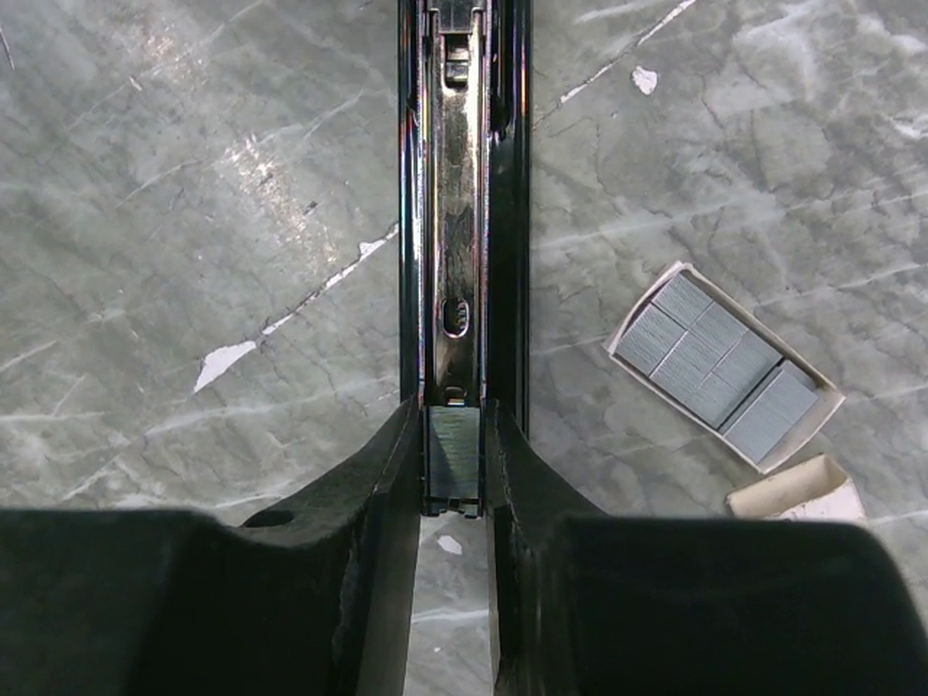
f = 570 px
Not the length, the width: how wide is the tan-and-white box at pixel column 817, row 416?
3.3 centimetres.

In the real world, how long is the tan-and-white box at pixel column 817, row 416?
5.8 centimetres.

